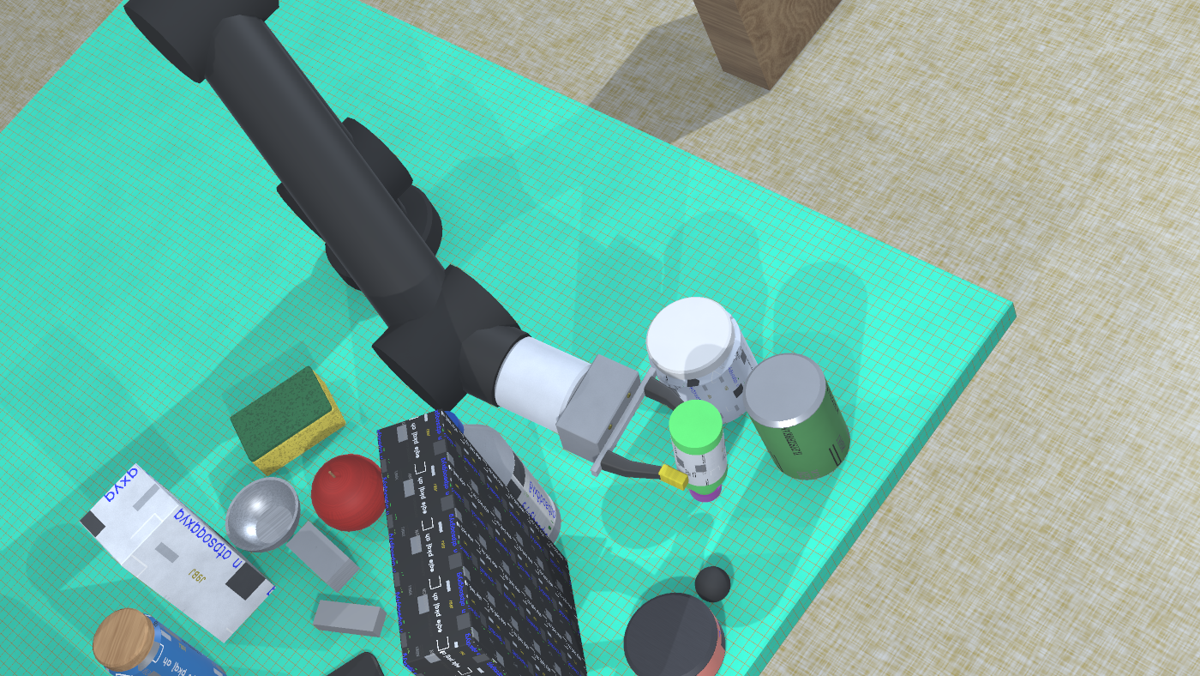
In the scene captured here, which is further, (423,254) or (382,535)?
(382,535)

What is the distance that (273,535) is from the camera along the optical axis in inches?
70.02

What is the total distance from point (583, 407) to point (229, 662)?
0.450m

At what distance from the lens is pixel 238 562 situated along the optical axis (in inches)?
66.66

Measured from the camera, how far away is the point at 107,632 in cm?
160.0

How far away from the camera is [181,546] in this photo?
1.627 m

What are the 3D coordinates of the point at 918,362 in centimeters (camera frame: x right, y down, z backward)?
(29.2, 2.2, -164.7)

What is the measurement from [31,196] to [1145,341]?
150.9 cm

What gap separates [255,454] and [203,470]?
9.1 cm

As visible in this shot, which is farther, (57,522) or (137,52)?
(137,52)

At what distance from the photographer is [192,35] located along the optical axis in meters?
1.594

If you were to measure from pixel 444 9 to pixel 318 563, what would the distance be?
1813 millimetres

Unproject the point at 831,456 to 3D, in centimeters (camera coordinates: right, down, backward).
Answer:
(20.6, 10.6, -159.6)

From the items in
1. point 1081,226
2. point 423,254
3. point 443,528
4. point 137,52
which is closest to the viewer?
point 443,528

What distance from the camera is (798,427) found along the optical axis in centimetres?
153.7

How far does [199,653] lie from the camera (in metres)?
1.672

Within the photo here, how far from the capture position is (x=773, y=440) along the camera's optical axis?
1563 mm

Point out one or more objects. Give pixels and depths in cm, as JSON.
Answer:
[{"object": "bottle", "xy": [699, 448], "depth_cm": 149.5}, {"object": "can", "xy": [796, 416], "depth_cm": 153.2}]
